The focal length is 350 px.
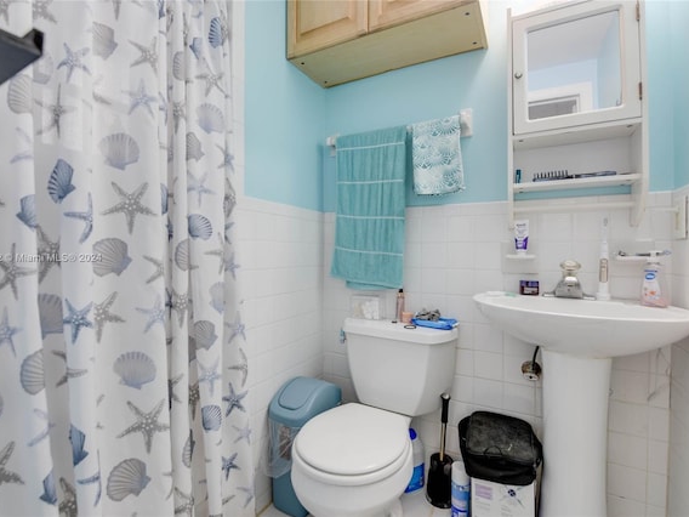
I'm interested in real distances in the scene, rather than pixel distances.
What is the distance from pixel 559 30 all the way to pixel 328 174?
1.13 metres

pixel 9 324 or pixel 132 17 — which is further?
pixel 132 17

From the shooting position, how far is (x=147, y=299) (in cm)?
87

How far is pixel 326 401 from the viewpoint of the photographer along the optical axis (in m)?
1.51

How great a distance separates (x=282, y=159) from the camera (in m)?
1.58

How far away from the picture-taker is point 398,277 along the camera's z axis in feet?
5.36

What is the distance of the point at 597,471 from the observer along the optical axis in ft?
3.92

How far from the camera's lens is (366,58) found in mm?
1636

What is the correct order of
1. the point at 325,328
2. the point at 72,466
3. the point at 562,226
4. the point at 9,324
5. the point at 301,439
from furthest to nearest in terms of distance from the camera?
the point at 325,328 → the point at 562,226 → the point at 301,439 → the point at 72,466 → the point at 9,324

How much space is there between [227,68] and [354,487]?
4.60 ft

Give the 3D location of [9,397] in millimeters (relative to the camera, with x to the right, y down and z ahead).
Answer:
(-659, 273, 665)

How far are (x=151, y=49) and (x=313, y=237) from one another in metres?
1.08

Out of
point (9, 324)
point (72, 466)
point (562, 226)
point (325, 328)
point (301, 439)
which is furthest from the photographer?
point (325, 328)

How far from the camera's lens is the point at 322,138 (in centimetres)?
188

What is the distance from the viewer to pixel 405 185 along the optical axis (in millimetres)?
1687

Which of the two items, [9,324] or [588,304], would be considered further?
[588,304]

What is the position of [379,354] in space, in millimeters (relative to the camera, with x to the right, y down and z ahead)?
(148, 417, 1512)

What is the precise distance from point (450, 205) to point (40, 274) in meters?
1.47

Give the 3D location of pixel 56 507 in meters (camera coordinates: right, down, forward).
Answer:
(-0.58, 0.50, 0.69)

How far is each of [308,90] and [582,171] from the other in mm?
1291

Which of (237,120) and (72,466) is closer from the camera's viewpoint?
(72,466)

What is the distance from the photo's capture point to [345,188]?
5.75 feet

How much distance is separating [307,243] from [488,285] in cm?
87
